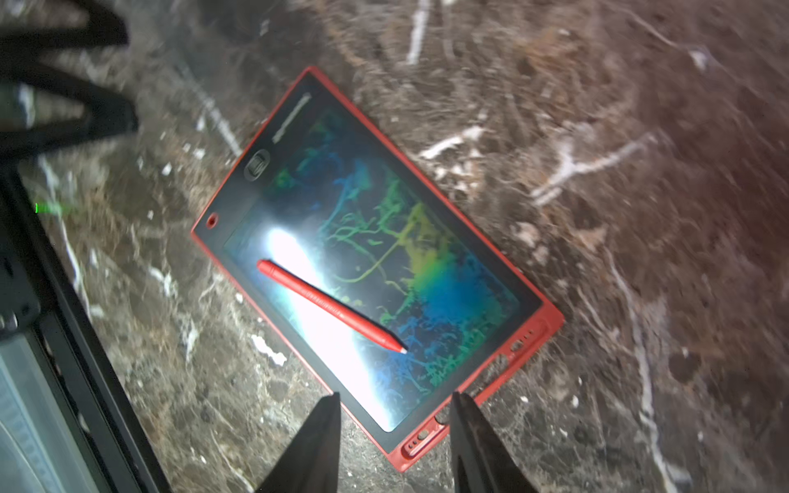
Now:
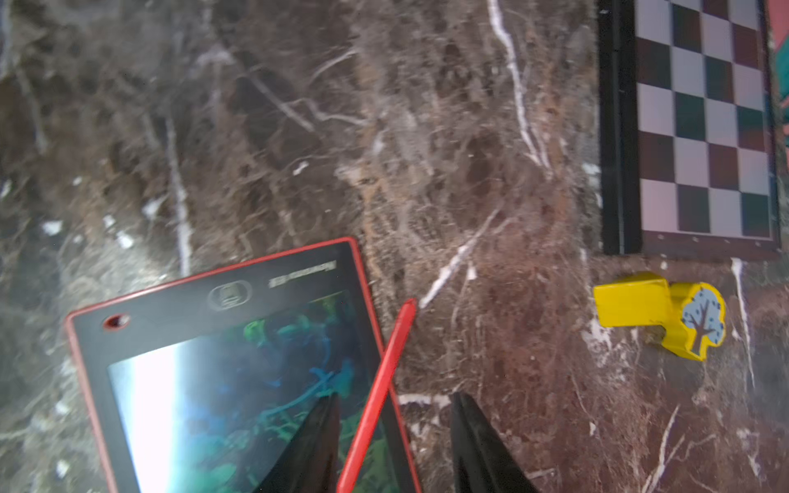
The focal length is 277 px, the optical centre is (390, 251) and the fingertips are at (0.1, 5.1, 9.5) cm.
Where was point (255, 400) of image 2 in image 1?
[309, 224]
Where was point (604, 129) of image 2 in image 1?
out of view
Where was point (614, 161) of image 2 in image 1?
out of view
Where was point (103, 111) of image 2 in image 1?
[151, 85]
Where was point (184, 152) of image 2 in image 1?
[198, 76]
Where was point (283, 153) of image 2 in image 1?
[250, 27]
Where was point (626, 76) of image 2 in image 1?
out of view
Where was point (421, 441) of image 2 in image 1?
[469, 178]
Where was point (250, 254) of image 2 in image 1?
[265, 115]
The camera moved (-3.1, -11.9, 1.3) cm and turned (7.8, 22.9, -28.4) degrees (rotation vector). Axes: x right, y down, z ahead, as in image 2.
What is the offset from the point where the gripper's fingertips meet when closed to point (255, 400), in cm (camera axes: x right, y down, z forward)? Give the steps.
In image 1: (309, 224)
Lens distortion: small
Without the rotation = (309, 224) rotated by (-7.8, -22.9, 28.4) degrees = (192, 186)
Parallax in y = 186 - 400 = -214 px
Pixels from centre = 186 - 251 = -65 px
Depth = (focal length × move down - pixels from centre × move ahead) / parallax = (277 × (-11.9) - (-65) × 1.3) / (-214) = (-3296.3 - (-84.5)) / (-214) = -3211.8 / (-214) = 15.0 cm
Right of the camera ≈ -7.4 cm
Down from the camera ≈ 7.5 cm
Offset = (right, down, depth) - fingertips = (-7.4, 7.5, 15.0) - (0.1, 5.1, 9.5) = (-7.5, 2.4, 5.5) cm
Between the fingers? no
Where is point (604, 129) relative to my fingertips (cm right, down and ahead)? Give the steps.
In image 1: out of view, so can't triangulate
Depth ≈ 21.9 cm
Right of the camera ≈ 16.9 cm
Down from the camera ≈ -9.0 cm
Offset = (right, down, depth) - fingertips = (16.9, -9.0, 21.9) - (0.1, 5.1, 9.5) = (16.8, -14.1, 12.4) cm
Between the fingers? no
